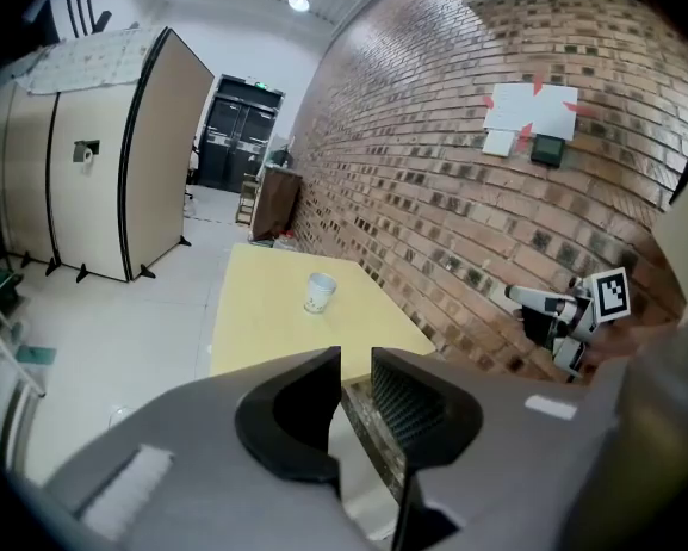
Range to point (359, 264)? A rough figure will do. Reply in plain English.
It's roughly 96 centimeters from the lens.
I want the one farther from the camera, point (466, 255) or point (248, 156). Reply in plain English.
It would be point (248, 156).
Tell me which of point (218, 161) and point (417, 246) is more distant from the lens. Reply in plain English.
Point (218, 161) is farther.
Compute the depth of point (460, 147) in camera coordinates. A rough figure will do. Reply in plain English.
48 centimeters or so.
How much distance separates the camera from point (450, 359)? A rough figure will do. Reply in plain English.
Maybe 50 centimeters.
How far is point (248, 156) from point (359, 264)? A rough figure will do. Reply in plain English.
Roughly 513 centimeters in a straight line.
